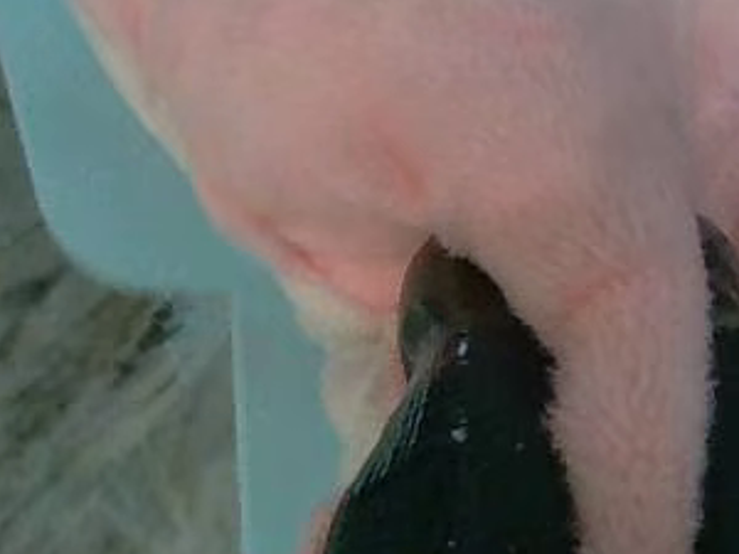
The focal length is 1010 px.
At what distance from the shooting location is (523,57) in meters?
0.071

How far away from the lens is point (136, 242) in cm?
32.9

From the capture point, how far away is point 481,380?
6.3cm

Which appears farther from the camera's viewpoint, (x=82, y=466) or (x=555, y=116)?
(x=82, y=466)

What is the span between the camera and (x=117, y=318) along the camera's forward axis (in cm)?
108.7

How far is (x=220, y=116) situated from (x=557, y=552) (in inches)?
2.58

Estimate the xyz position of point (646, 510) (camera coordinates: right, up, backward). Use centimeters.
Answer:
(1.6, -1.4, -5.7)

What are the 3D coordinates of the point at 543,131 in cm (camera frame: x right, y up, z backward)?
(1.2, 1.0, -6.8)

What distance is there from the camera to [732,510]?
2.23 inches

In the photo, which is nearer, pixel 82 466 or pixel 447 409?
pixel 447 409

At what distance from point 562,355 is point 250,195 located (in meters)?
0.057

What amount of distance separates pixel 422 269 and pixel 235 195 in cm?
4.4

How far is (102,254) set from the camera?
332 mm

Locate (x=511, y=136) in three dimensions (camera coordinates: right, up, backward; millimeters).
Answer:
(10, 10, -69)

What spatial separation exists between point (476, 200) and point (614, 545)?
0.082 ft

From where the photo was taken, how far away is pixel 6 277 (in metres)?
1.149

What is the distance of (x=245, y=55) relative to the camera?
10.1cm

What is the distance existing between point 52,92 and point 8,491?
26.13 inches

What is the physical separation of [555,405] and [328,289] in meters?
0.058

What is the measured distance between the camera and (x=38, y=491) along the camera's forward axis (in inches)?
35.48
